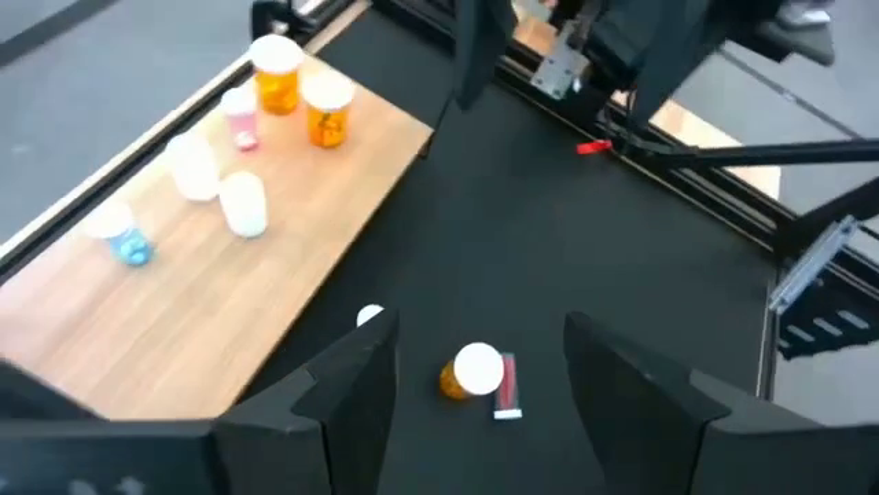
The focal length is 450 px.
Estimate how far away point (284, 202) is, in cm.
42.2
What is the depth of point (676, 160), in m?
0.62
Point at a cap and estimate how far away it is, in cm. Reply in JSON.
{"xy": [477, 366], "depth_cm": 38.5}
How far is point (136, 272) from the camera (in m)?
0.36
